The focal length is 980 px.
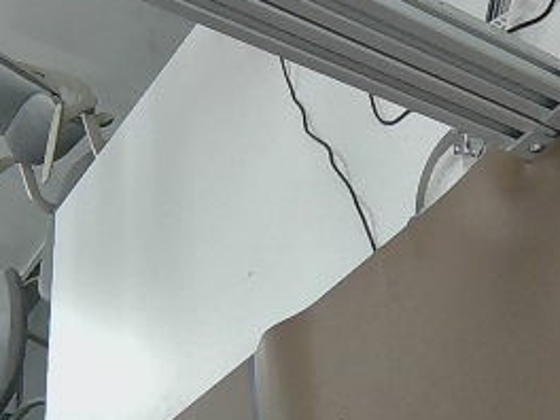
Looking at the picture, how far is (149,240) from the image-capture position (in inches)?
57.18

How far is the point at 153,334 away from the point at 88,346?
0.773 ft

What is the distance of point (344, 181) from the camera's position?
1042 mm

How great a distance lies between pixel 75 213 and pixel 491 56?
1299 mm

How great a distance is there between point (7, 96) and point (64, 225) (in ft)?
3.133

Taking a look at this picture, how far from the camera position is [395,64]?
55.6cm

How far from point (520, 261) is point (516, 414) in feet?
0.327

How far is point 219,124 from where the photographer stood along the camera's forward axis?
134.7cm

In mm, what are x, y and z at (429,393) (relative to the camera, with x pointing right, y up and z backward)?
(105, -129, -677)

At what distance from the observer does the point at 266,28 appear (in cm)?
52.7

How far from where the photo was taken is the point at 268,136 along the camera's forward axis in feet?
3.986

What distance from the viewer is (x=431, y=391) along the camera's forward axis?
676 mm

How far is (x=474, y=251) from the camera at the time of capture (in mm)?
674

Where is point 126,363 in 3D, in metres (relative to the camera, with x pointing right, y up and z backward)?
(-0.216, -0.218, -1.405)

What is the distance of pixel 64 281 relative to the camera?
1.714 meters

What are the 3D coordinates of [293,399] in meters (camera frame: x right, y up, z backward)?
(0.012, -0.160, -0.824)
